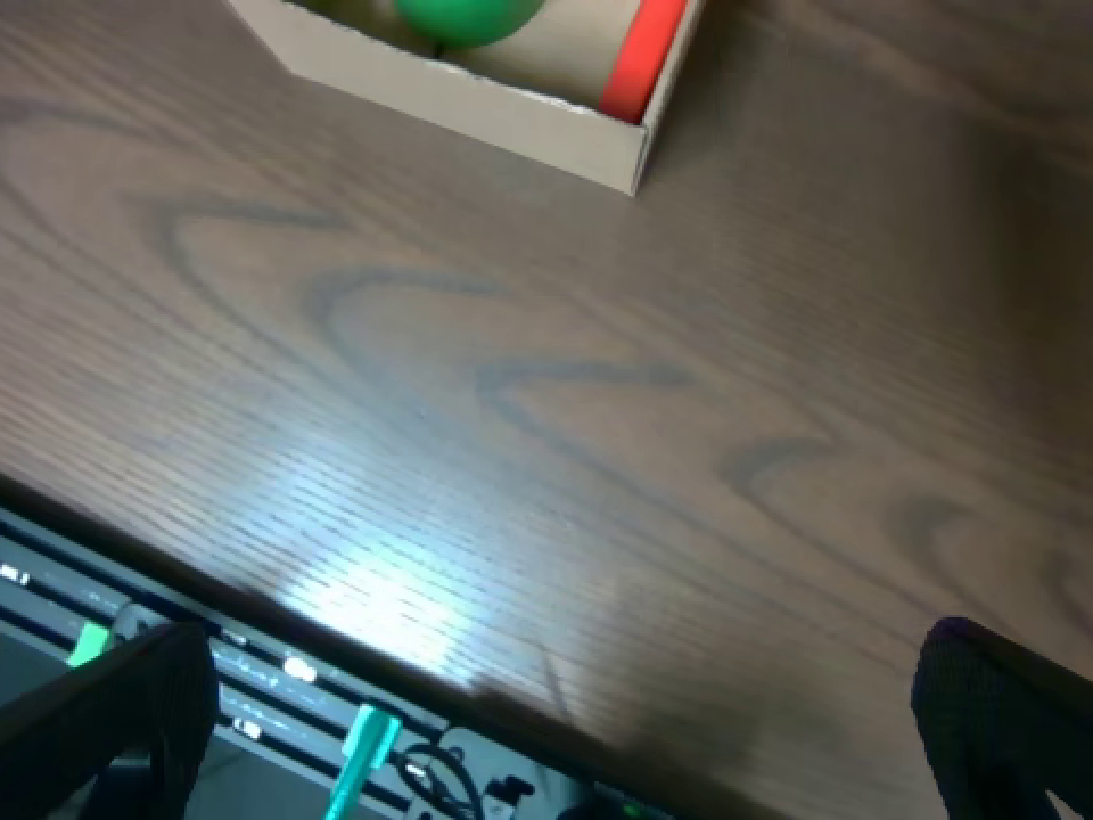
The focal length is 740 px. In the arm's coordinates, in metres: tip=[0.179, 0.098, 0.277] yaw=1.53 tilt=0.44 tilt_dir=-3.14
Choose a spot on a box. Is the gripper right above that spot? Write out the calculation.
Box: at (388, 67)
Where the gripper would land: (573, 479)
Error right in the image ≈ -0.080 m
Error up in the image ≈ 0.182 m
Image right, in the arm's axes = (cos(yaw), sin(yaw)) = (cos(1.53), sin(1.53)) = (0.041, 0.999)
Image up, in the arm's axes = (-sin(yaw), cos(yaw)) = (-0.999, 0.041)
Move = error right × image right + error up × image up = -0.080 × (0.041, 0.999) + 0.182 × (-0.999, 0.041) = (-0.185, -0.072) m
Target = tip + move = (0.179, 0.098) + (-0.185, -0.072) = (-0.006, 0.026) m
Length of the move = √((-0.185)² + (-0.072)²) = 0.199 m
Lined up (within 0.02 m)? 0.199 ≥ 0.02, so no
